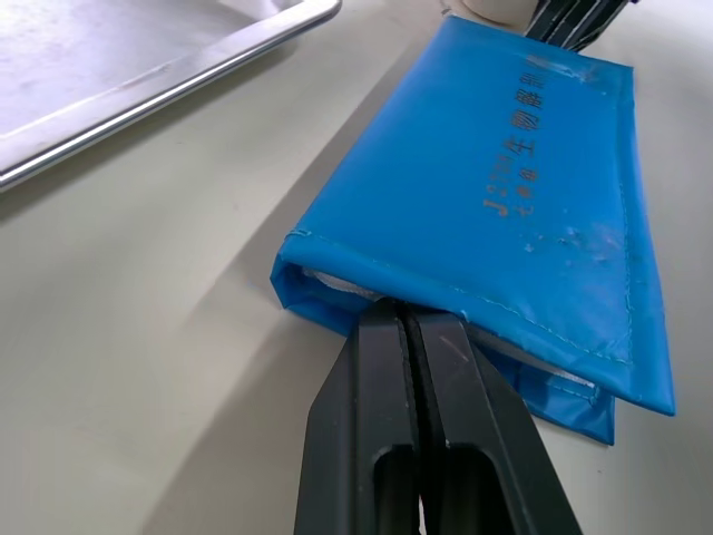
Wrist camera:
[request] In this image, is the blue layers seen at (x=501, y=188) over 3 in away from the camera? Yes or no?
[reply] yes
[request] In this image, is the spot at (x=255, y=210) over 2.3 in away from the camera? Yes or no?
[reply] yes
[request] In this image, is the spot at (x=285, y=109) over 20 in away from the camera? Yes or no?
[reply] no
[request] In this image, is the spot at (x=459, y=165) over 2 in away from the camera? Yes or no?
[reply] yes
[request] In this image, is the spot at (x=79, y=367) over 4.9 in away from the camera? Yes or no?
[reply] no
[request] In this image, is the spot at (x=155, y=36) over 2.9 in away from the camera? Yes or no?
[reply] yes
